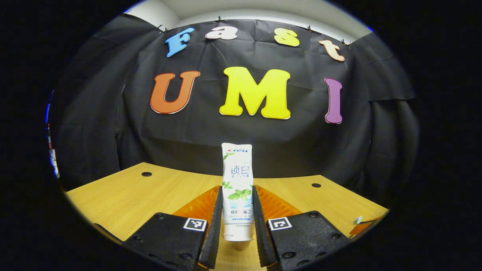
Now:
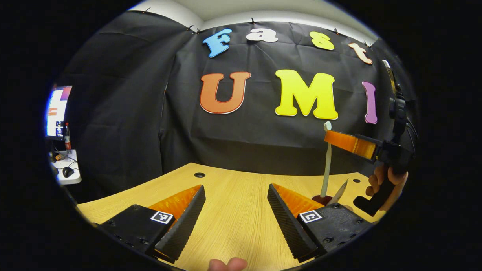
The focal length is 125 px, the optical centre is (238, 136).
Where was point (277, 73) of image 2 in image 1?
[225, 70]
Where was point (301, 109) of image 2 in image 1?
[247, 108]
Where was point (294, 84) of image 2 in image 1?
[242, 81]
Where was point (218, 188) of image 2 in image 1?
[159, 187]
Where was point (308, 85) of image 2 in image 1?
[257, 83]
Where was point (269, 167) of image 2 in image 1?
[213, 168]
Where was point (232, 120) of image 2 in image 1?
[177, 120]
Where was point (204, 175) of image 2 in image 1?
[151, 174]
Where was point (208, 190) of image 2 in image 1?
[148, 189]
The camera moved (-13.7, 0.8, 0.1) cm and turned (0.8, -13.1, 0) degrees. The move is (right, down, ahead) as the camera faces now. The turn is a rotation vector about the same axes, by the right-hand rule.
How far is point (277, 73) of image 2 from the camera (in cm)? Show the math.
Match in image 1: (225, 70)
Lens distortion: too large to triangulate
Estimated depth ≈ 55.9 cm
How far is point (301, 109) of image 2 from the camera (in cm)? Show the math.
Match in image 1: (247, 108)
Lens distortion: too large to triangulate
Estimated depth ≈ 54.5 cm
